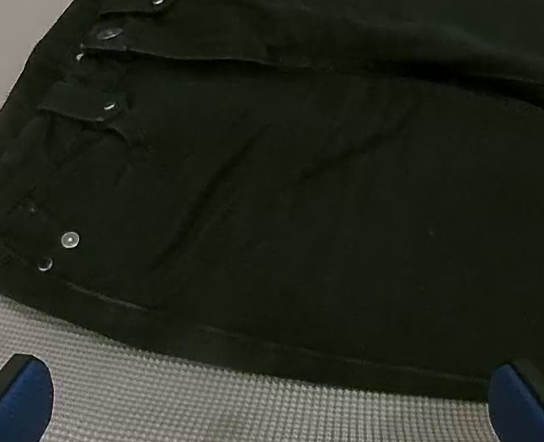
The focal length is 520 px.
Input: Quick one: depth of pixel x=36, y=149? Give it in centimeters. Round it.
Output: Around 28 cm
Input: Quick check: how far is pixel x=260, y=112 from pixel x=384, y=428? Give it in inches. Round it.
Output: Around 7 in
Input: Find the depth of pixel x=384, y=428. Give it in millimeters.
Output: Around 199 mm
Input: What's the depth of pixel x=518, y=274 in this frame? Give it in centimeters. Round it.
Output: Around 24 cm
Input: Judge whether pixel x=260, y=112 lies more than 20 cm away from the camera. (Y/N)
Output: Y
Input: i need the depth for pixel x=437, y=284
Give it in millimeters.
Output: Around 236 mm
